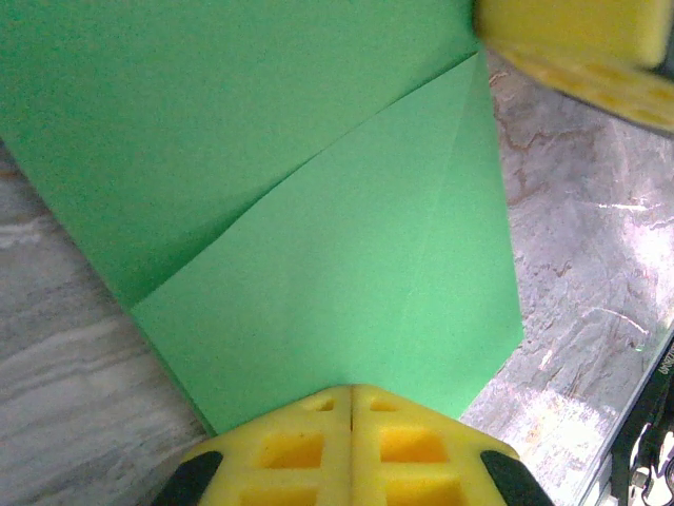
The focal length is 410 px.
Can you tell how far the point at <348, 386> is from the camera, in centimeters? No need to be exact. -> Approximately 9cm.
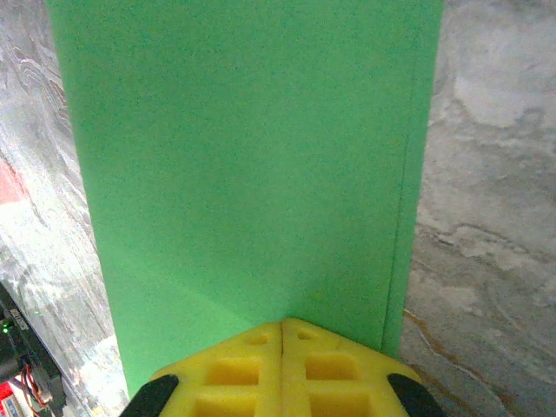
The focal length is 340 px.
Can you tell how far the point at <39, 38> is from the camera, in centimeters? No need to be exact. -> Approximately 16cm.
